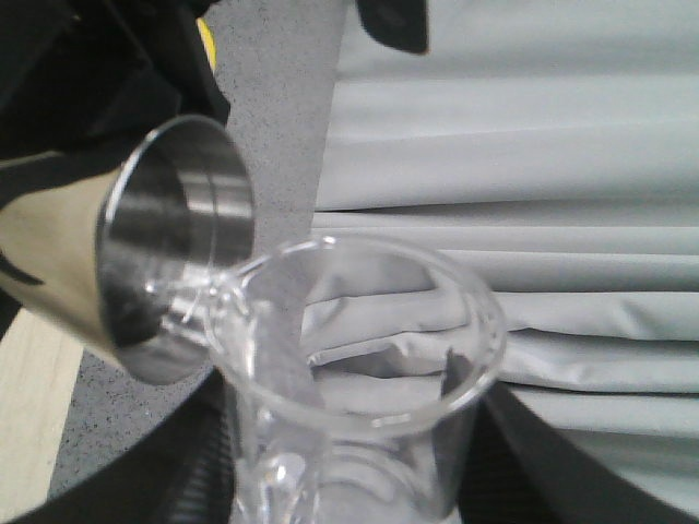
- what is the distance from camera to point x=599, y=189 minus the distance to point x=54, y=320
(Unit: cm) Roughly is fine.
= 49
- How far is point x=96, y=347 from where the picture was taken? (Unit: cm) Roughly is fine.
= 9
- how far past point x=642, y=266 is point x=299, y=178, depth-wise
(Unit: cm) Roughly is fine.
= 9
- How long would a straight line from point x=96, y=347 to point x=299, y=178 be? (Unit: cm) Roughly is fine.
= 54
- Judge whether point x=523, y=392 lies more than 81 centimeters away from the camera. Write 1 for yes and 0 for no.
= 0
- How far away from the viewer does point x=513, y=371 sit? (Unit: cm) Roughly is fine.
= 52
- Straight-line distance, point x=523, y=392 to point x=513, y=371? (Unit: cm) Roughly is fine.
= 2
